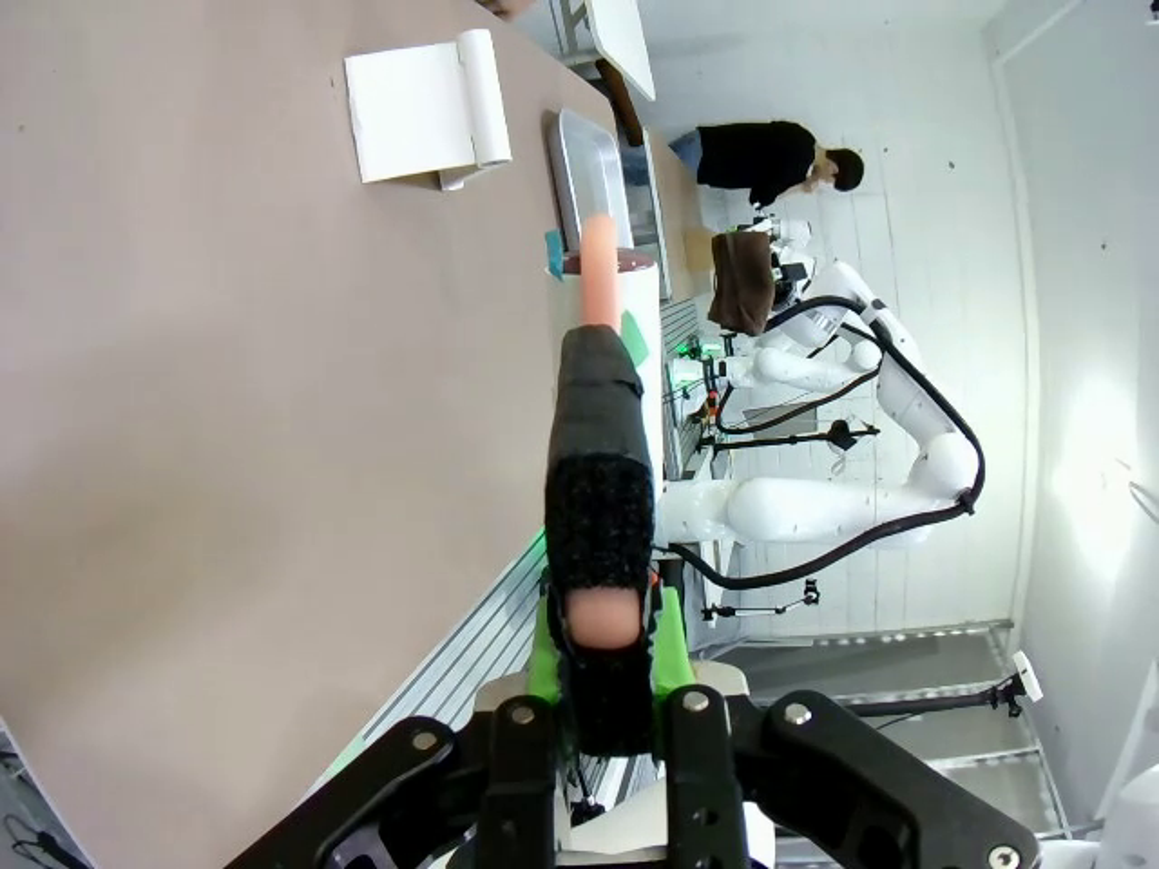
### How far back from the lens is the brown cloth located at x=743, y=299? No need to be exact.
0.91m

### How wide does the hand have to open to take the brown cloth located at x=743, y=299? No need to be exact.
0.09m

